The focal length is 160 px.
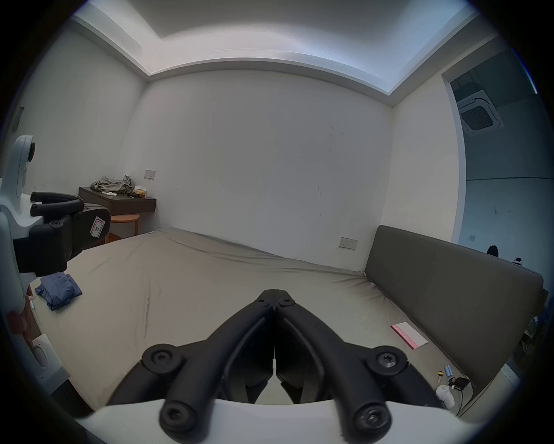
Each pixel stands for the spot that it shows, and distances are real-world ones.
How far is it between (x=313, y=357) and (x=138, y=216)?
5.386ft

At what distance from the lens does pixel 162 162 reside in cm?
140.1

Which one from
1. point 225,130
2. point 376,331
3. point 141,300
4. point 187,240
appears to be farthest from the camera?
point 225,130

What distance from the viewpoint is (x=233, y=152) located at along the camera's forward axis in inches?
54.29

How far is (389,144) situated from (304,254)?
1.436 meters

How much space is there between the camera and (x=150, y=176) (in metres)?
1.421

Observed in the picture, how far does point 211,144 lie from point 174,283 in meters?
1.266

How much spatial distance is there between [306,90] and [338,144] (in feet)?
2.193

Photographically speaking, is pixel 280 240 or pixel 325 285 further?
pixel 280 240

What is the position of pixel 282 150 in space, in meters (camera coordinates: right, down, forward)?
(0.049, -0.634, 1.365)

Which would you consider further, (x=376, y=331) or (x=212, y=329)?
(x=376, y=331)

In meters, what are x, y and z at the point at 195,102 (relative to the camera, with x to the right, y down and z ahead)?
(-0.890, -1.302, 1.318)

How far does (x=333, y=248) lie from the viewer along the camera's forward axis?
1444 millimetres

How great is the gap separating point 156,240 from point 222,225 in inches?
23.89

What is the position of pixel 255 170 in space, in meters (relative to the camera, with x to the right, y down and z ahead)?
(-0.194, -0.452, 1.392)

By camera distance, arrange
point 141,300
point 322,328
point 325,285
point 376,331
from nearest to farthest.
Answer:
point 322,328 → point 141,300 → point 376,331 → point 325,285

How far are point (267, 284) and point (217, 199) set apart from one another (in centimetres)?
91.9

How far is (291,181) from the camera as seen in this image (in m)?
1.393

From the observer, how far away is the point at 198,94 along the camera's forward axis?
1.305m

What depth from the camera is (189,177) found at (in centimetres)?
141.6

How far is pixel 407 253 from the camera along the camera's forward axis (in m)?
0.890

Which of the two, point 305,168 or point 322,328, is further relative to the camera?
point 305,168

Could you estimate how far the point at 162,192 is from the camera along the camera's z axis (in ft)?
4.729
